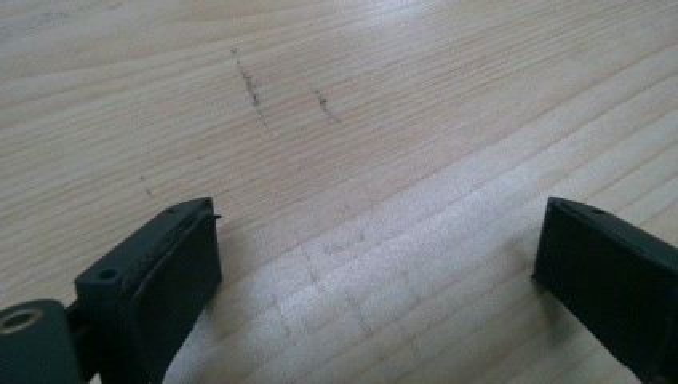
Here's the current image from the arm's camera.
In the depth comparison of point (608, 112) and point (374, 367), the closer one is point (374, 367).
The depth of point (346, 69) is 12.9 cm.
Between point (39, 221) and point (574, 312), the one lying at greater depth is point (39, 221).
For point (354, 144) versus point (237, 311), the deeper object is point (354, 144).
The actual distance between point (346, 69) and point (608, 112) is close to 9.2 cm.
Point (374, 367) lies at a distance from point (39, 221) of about 11.0 cm.
